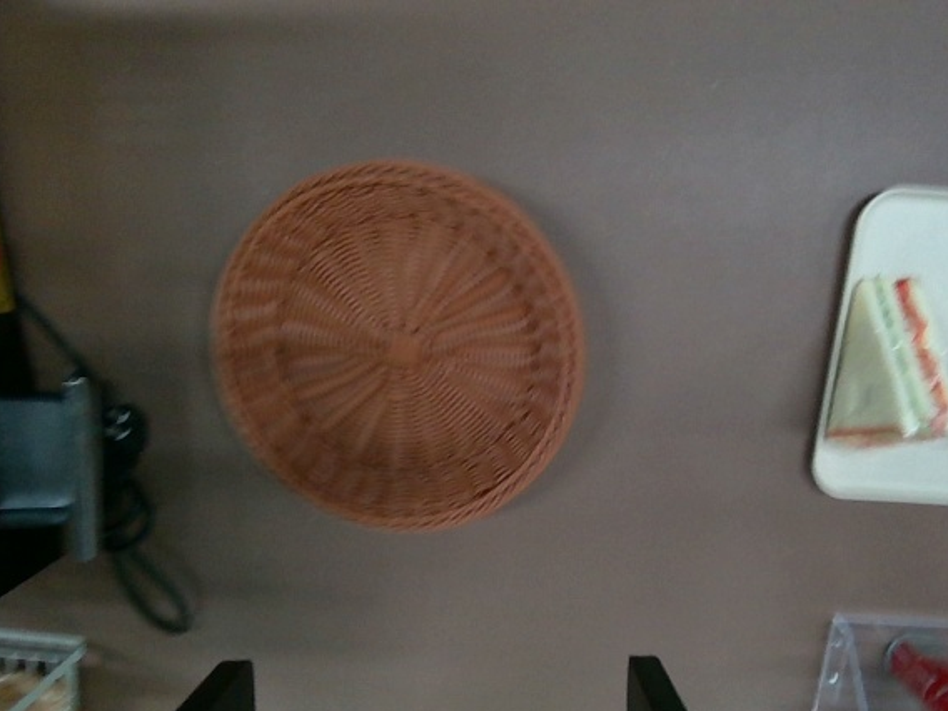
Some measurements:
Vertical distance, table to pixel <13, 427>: 6 centimetres.
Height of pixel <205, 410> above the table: 0 centimetres.
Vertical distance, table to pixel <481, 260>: 2 centimetres.
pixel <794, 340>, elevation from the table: 0 centimetres.
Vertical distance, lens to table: 56 centimetres.
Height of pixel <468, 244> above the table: 2 centimetres.
